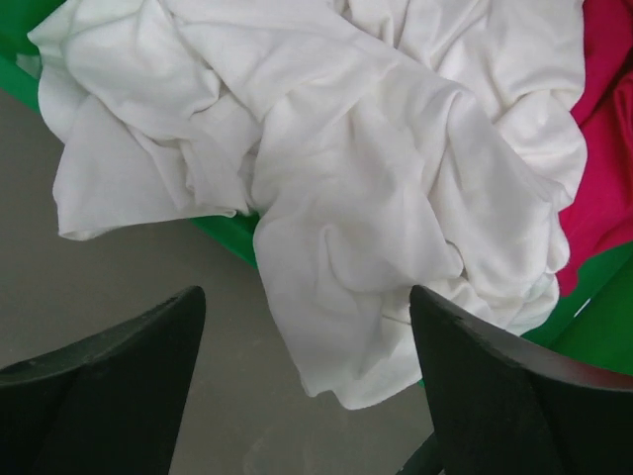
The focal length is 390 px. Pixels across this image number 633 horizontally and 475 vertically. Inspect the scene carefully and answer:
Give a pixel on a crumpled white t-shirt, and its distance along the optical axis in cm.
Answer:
(376,178), 15.3 cm

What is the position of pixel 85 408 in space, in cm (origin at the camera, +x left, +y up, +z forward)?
(4.2, -3.1, 7.0)

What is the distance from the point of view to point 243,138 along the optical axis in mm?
171

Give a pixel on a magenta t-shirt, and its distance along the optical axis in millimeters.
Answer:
(603, 148), 198 millimeters

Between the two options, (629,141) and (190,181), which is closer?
(190,181)

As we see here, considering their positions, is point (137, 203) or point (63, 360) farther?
point (137, 203)

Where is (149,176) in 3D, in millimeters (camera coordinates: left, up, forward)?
(69, 27, 160)

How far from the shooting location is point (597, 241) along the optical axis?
220 millimetres

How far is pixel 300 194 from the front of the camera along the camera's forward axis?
0.509 ft

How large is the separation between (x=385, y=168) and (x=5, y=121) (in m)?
0.219

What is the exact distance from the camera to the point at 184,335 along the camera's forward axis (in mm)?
124

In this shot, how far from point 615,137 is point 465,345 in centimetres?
17.3

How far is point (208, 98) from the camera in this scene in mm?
169

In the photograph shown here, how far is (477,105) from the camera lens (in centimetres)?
16.6

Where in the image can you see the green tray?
(223,233)

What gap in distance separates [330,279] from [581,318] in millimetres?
189

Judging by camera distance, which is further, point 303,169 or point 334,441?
point 334,441

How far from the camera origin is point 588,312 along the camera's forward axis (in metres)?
0.239

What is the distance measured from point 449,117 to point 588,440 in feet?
0.442

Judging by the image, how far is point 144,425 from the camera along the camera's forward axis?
0.095 metres
